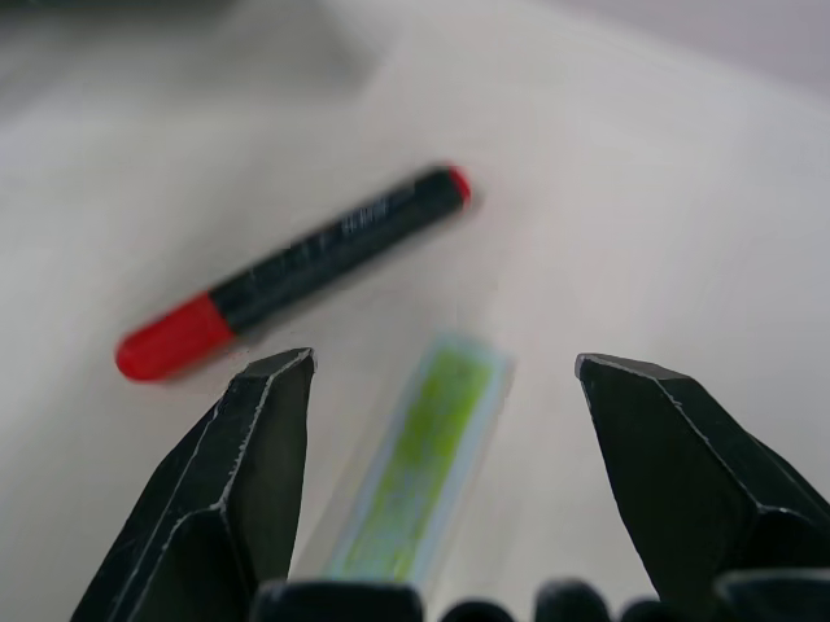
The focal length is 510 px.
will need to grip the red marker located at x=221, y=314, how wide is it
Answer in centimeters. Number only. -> 1.7
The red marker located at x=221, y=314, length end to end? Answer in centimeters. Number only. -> 13.1
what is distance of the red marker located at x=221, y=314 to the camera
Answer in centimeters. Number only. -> 16.4
